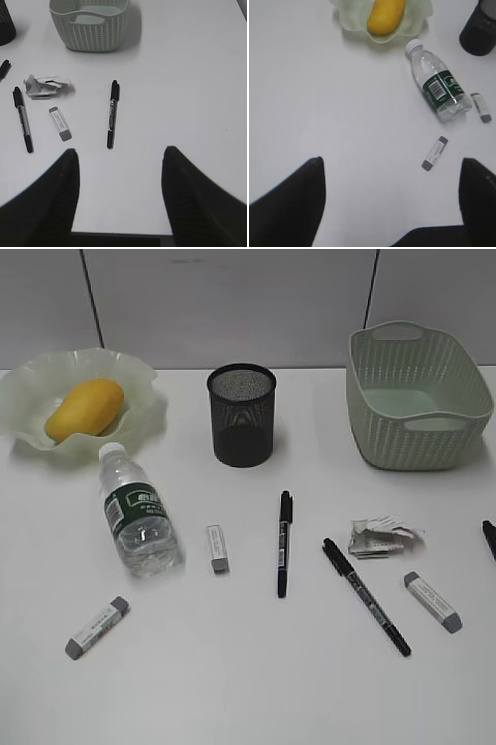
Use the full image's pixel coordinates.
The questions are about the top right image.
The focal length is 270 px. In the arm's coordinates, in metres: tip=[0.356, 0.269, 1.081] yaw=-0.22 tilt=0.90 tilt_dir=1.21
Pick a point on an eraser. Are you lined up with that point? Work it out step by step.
Eraser: pixel (434, 154)
Where the gripper would land, going straight down: (348, 237)
Gap right in the image ≈ 0.134 m
Gap up in the image ≈ 0.128 m
Image right, in the arm's axes = (cos(yaw), sin(yaw)) = (cos(-0.22), sin(-0.22)) = (0.976, -0.218)
Image up, in the arm's axes = (-sin(yaw), cos(yaw)) = (0.218, 0.976)
Move = gap right * image right + gap up * image up = 0.134 * (0.976, -0.218) + 0.128 * (0.218, 0.976) = (0.159, 0.096) m
New position = tip + move = (0.356, 0.269) + (0.159, 0.096) = (0.515, 0.365) m
Distance to move = sqrt(0.159^2 + 0.096^2) = 0.186 m
Lined up (within 0.02 m)? 0.186 >= 0.02, so no
